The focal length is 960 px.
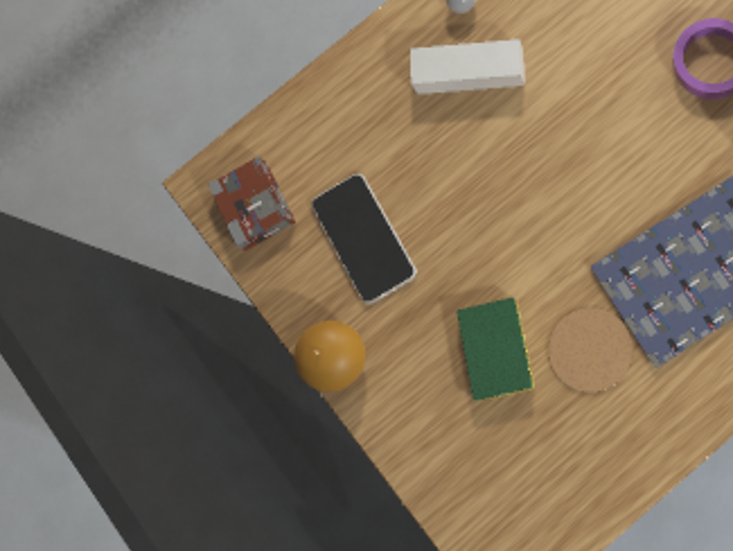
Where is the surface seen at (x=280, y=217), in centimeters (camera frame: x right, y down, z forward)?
(-10.4, -7.3, 124.8)

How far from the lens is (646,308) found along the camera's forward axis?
1111 millimetres

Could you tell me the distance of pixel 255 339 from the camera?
5.644 feet

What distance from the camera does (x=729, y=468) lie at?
6.313ft

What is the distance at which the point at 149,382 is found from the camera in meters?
1.20

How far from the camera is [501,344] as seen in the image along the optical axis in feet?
3.74

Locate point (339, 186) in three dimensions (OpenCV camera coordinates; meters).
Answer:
(-0.033, -0.114, 1.255)

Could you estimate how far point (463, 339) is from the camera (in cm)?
115.5

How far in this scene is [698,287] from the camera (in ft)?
3.60

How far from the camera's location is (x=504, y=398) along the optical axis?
45.35 inches

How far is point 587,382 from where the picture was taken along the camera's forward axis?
1122mm
